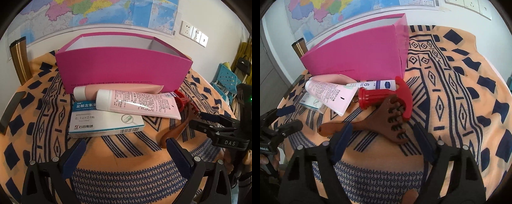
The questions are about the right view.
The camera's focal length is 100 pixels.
Q: Find which of pixel [433, 46] and the wooden comb located at [369, 124] lies farther from the camera.
A: pixel [433, 46]
Q: Find which of pixel [423, 172] and pixel [319, 121] lies farther from the camera.
A: pixel [319, 121]
Q: Find which of pixel [336, 25] and pixel [368, 175] lies farther from the camera.
A: pixel [336, 25]
Q: If I'm looking through this camera, how far away is pixel [345, 51]? Report lengths in m.
A: about 0.15 m
Q: what depth is pixel [399, 62] at
Report lengths in m.
A: about 0.15 m
Q: Between the wooden comb located at [369, 124] and pixel [336, 25], what's the distance? Report lengths in m.
A: about 0.50 m
Q: Give the 3D distance separating pixel [399, 62] and pixel [433, 46]. Report lengths in m.
A: about 0.22 m
Q: Tell me how far it is between pixel [345, 51] and pixel [368, 175]. Report lengths in m.
A: about 0.20 m
